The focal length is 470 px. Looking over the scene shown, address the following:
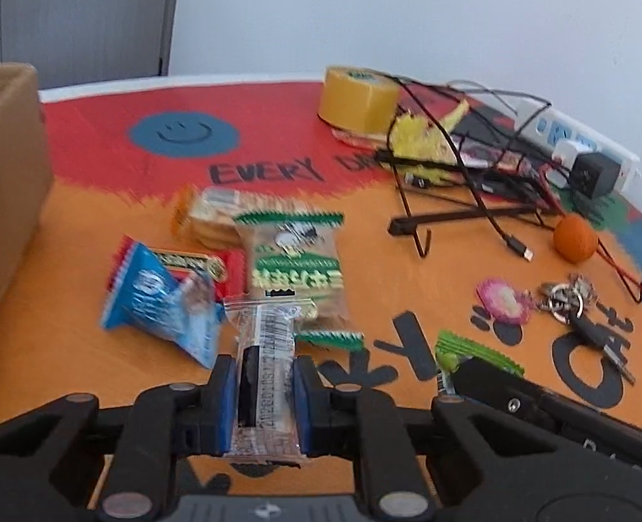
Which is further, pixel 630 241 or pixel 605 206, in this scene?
pixel 605 206

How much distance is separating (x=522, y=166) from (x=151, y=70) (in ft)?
5.761

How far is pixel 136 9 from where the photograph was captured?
1.568 meters

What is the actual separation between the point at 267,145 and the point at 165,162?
0.311 ft

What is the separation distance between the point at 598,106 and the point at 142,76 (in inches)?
69.11

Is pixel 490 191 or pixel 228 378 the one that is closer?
pixel 228 378

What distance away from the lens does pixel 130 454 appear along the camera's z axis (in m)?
0.070

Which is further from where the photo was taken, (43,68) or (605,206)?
(43,68)

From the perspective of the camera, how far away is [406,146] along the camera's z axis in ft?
1.351

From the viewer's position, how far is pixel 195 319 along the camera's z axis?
0.201 m

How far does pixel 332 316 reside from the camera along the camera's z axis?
0.763ft

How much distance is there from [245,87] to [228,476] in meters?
0.428

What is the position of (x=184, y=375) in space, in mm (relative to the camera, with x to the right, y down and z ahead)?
(-61, 53, 203)

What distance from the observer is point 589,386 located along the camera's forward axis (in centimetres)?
26.5

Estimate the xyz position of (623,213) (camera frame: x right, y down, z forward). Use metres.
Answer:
(0.403, -0.059, 0.527)

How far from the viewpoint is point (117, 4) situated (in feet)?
4.941

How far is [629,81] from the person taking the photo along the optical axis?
1.773ft

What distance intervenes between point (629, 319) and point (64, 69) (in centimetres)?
191.8

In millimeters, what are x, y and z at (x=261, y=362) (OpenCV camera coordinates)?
(-18, 31, 142)

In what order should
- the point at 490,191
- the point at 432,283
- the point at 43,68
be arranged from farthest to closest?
the point at 43,68 → the point at 490,191 → the point at 432,283

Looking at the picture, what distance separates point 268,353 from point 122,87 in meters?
0.400

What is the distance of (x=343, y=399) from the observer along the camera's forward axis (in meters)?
0.106

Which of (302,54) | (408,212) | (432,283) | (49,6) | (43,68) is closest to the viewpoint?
(432,283)
